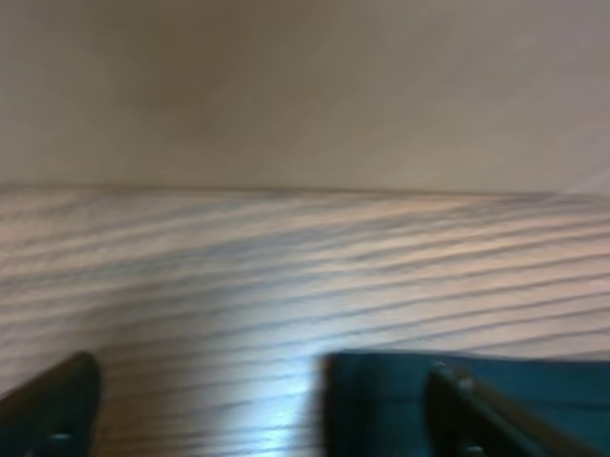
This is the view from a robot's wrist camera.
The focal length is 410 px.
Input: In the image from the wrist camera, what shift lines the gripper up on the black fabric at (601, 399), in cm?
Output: right by 12.7 cm; down by 5.3 cm
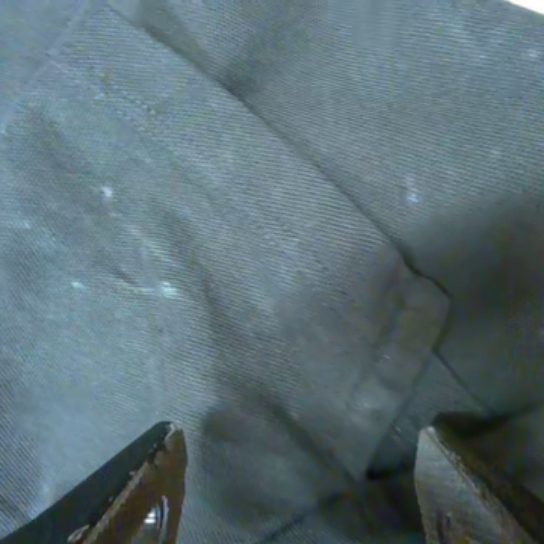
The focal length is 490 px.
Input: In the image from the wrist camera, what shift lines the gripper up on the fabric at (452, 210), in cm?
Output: right by 3.5 cm; up by 3.6 cm
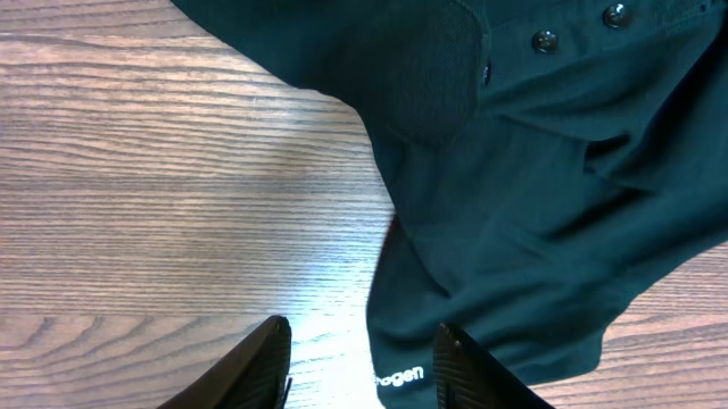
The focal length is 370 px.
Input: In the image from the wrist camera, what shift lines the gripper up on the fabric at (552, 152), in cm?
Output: right by 10.0 cm; up by 1.1 cm
